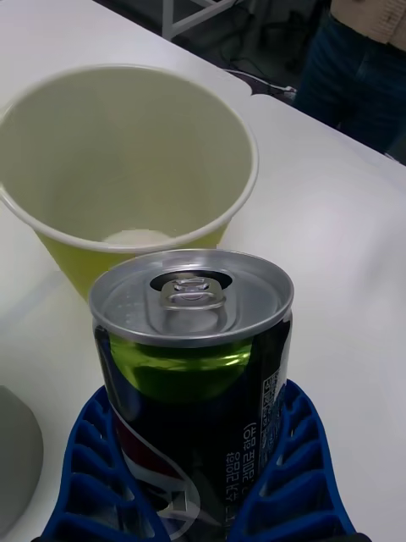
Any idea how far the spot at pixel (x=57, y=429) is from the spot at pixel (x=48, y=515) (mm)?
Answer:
76
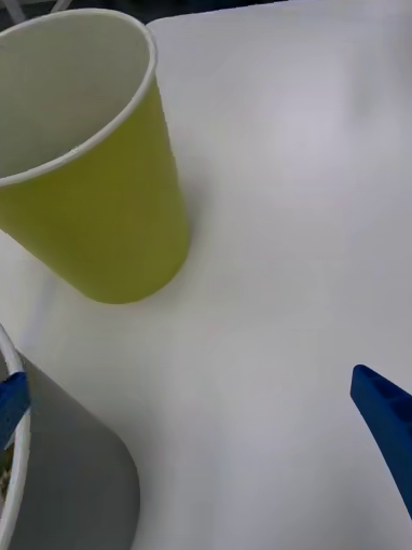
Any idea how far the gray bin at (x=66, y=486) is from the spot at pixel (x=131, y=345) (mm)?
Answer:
216
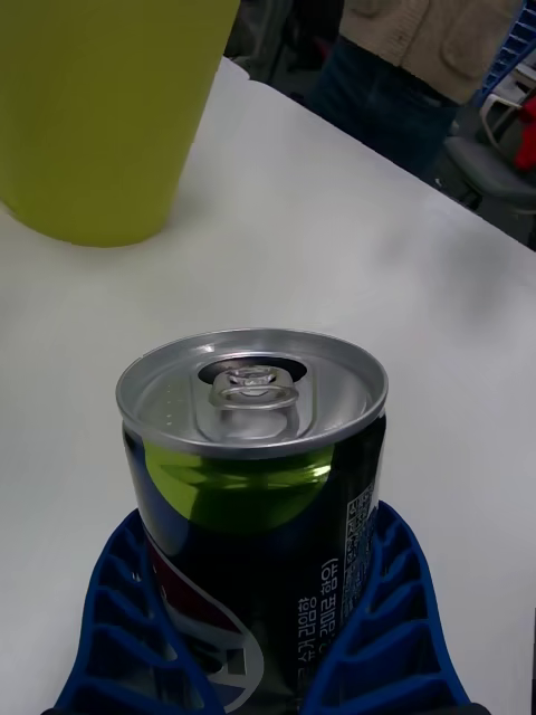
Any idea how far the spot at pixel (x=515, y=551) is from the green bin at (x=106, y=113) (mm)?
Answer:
440
